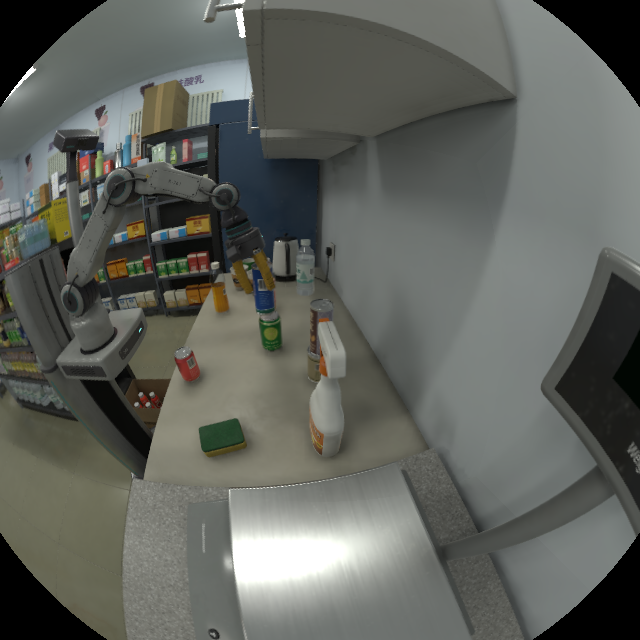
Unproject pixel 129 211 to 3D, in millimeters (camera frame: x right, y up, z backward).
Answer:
(-2433, 1386, -2016)

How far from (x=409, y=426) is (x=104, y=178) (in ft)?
11.810

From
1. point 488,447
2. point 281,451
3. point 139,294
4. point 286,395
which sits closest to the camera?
point 488,447

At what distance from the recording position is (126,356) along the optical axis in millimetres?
521

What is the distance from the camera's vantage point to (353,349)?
728 mm

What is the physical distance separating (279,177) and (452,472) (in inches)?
55.60

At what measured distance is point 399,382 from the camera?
56.6cm

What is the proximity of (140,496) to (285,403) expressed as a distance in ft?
1.308

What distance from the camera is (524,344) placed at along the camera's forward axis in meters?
0.216

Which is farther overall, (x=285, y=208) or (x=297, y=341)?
(x=285, y=208)

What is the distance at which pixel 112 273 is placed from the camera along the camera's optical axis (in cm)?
209.6

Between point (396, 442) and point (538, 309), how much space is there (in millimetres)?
390

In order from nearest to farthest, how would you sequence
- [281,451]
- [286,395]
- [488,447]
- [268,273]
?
[488,447]
[281,451]
[268,273]
[286,395]

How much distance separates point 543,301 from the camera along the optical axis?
18.4 centimetres

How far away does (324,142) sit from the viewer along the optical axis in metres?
0.644

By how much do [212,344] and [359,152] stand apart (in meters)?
0.825

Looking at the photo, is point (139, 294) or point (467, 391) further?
point (139, 294)

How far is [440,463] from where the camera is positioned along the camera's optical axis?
0.342 meters

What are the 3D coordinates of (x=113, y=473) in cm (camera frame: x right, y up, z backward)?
(-137.4, -102.1, -84.7)

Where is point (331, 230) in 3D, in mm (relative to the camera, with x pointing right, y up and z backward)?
(57, 447, -1097)

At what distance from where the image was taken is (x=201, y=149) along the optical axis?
1.998 m

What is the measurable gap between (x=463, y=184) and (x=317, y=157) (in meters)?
0.948
